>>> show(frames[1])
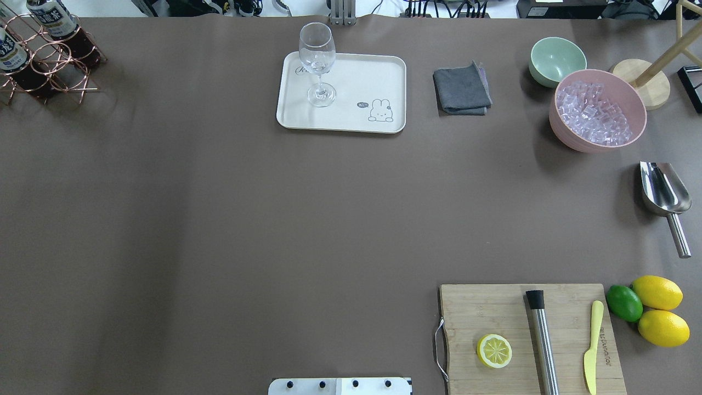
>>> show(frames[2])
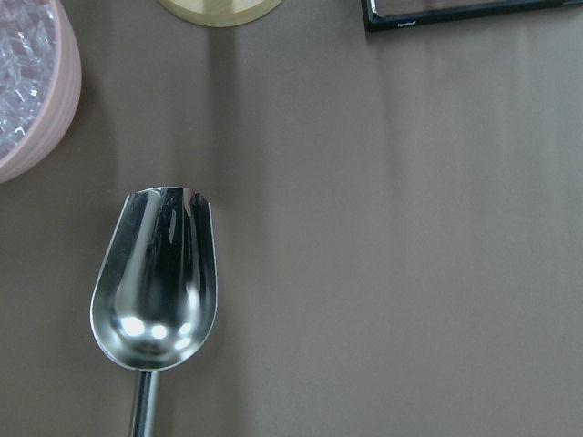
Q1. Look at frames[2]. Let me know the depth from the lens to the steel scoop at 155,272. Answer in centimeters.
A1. 32.4

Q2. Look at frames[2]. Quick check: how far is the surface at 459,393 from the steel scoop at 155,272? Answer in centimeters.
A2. 26.8

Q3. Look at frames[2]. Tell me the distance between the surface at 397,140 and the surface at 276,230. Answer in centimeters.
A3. 12.9

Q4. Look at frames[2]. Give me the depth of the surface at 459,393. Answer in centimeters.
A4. 35.1

